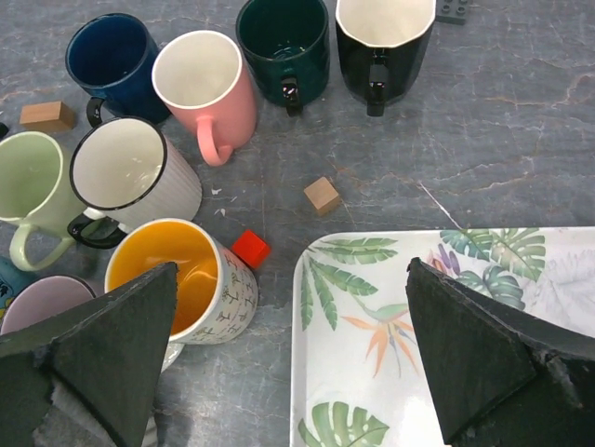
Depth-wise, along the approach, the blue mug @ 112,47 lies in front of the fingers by 33.6 cm.
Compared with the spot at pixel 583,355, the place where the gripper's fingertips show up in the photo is higher.
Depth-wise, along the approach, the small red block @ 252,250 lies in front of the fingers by 13.7 cm.
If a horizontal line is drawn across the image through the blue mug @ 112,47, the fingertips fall below it.
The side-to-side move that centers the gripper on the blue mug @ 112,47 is 19.4 cm left.
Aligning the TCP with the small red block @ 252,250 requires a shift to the left.
